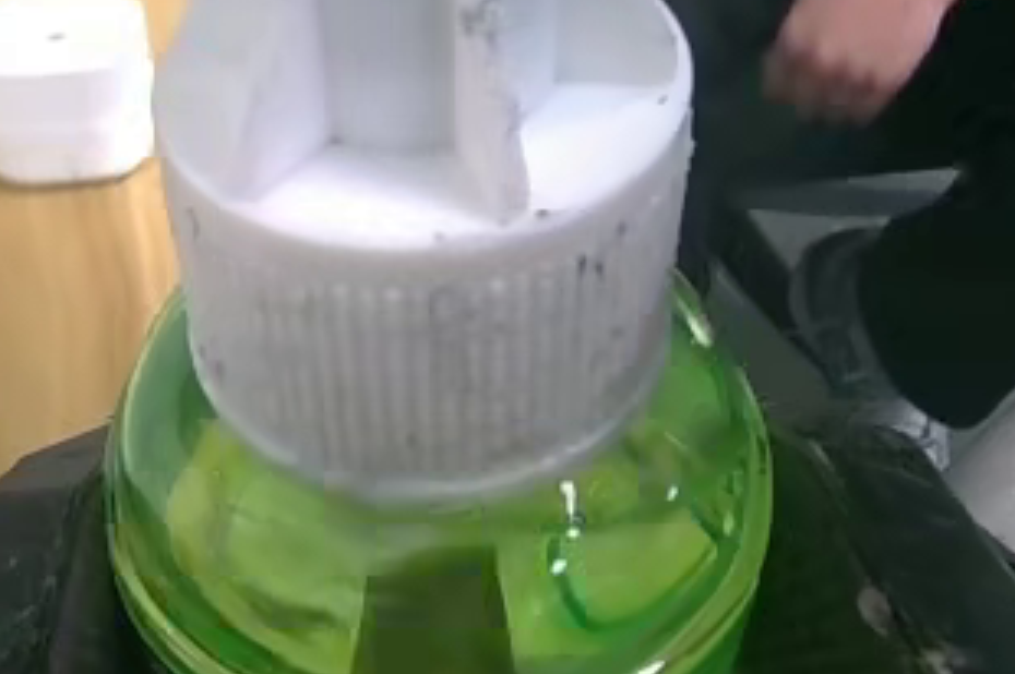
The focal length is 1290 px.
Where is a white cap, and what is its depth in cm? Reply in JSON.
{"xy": [424, 89], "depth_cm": 5.6}
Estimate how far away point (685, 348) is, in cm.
7.3
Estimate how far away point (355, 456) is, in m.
0.063
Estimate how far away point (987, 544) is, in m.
0.069
